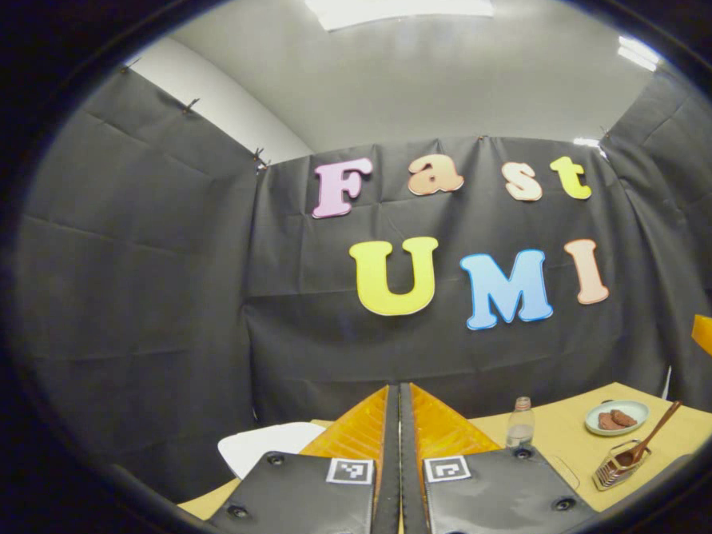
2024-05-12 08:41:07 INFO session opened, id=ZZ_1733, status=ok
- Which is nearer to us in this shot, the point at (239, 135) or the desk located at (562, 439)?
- the desk located at (562, 439)
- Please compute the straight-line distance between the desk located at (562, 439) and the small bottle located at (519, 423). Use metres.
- 0.256 metres
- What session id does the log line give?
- The session id is ZZ_1733.
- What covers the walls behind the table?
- Black cloth or sheeting
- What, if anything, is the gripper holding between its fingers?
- The gripper isn't holding anything.
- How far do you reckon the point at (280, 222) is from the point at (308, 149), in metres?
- 2.585 metres
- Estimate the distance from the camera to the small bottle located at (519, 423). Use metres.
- 0.350 metres
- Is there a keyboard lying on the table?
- No, there is no keyboard on the table.
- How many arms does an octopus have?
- An octopus has eight arms.
